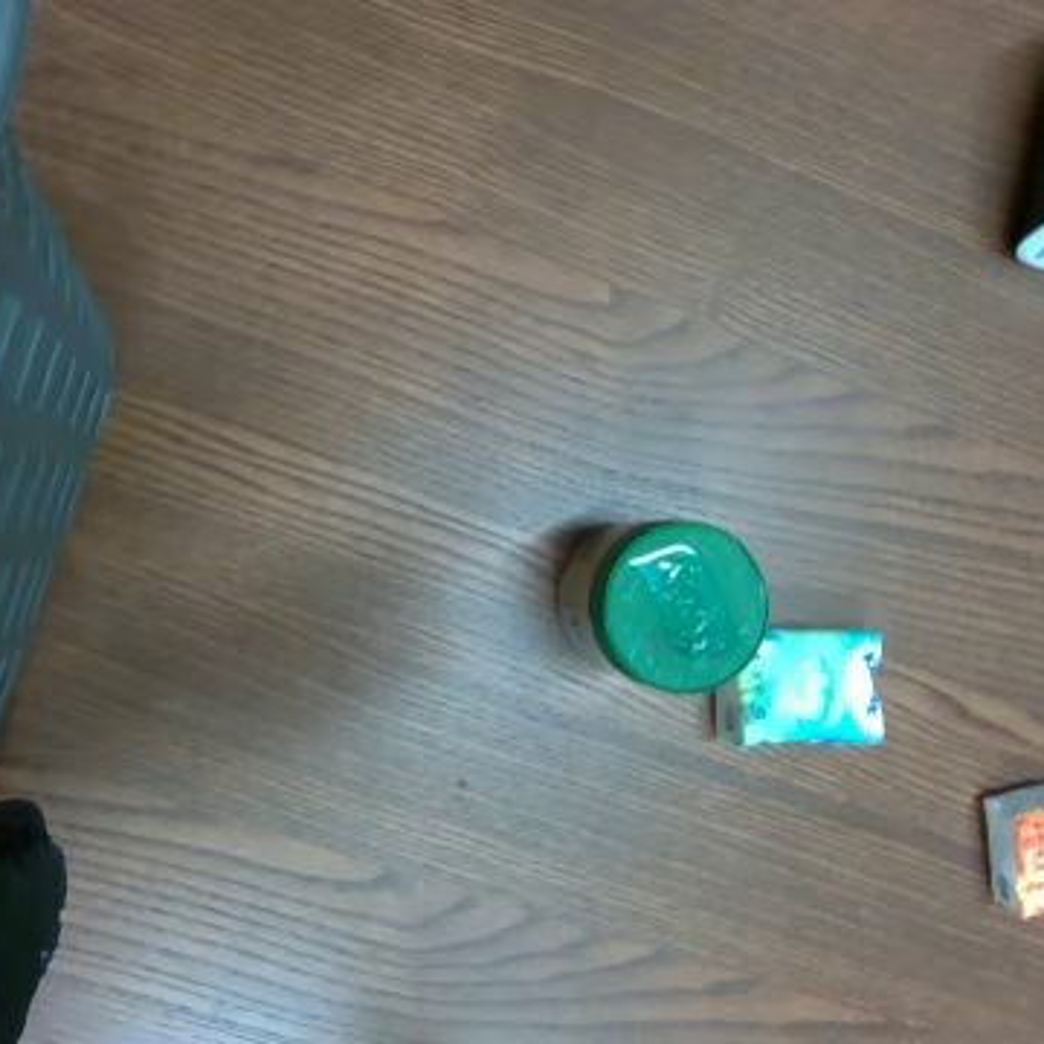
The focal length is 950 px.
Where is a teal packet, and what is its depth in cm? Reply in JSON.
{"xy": [801, 697], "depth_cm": 41.6}
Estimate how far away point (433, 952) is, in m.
0.419
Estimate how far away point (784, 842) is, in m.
0.445
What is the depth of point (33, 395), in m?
0.269
